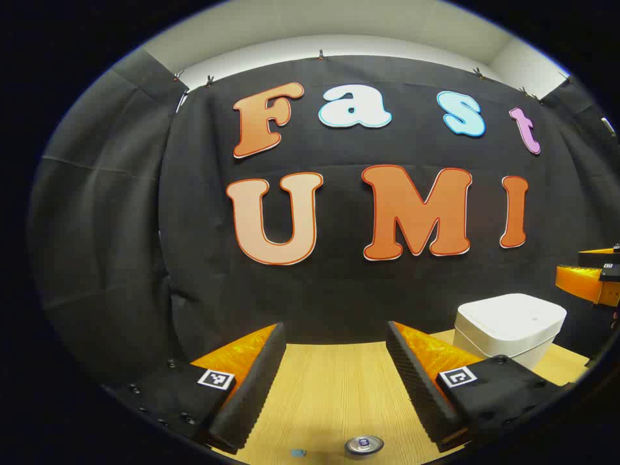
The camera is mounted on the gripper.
Say how far the surface at (403, 320) is from the surface at (349, 215). Reply in plain English. The 3D distance between the surface at (403, 320) and the surface at (349, 215) comes to 40.8 centimetres.
By how much does the camera's distance to the surface at (217, 218) exceed its distance to the surface at (403, 320)? Reply in plain English. The range offset of the surface at (217, 218) beyond the surface at (403, 320) is 11.1 centimetres.
What distance is the surface at (483, 254) from the camera at? Reply in plain English. The distance between the camera and the surface at (483, 254) comes out to 48.2 centimetres.
Does the surface at (448, 128) sit beyond the 110 centimetres mark from the camera? No
How far would I have to move to get from the surface at (217, 218) to the surface at (448, 128) in a straight line? Reply in plain English. The surface at (448, 128) lies at a distance from the surface at (217, 218) of about 85.7 centimetres.
how far the surface at (483, 254) from the surface at (489, 207)
Reply in plain English. The distance from the surface at (483, 254) to the surface at (489, 207) is 17.2 centimetres.
If I'm looking through this camera, how far away is the surface at (392, 271)? Reply in plain English. In camera coordinates, the surface at (392, 271) has a depth of 54.4 centimetres.
